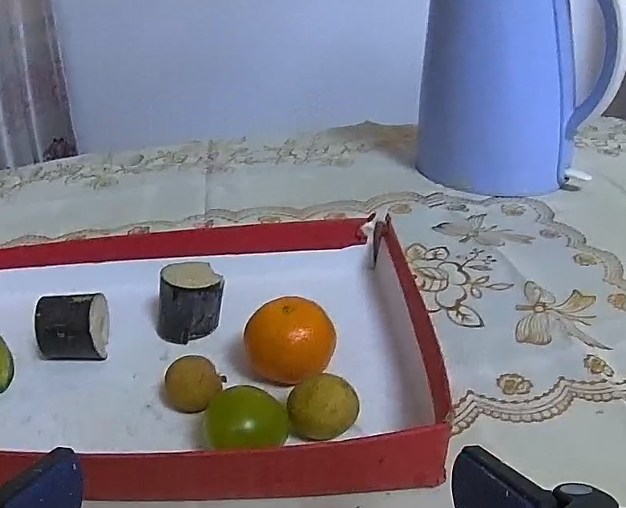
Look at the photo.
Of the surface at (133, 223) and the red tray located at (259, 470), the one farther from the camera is the surface at (133, 223).
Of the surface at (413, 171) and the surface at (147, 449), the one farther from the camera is the surface at (413, 171).
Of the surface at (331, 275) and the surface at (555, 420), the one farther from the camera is the surface at (331, 275).
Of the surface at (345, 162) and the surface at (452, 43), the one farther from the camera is the surface at (345, 162).
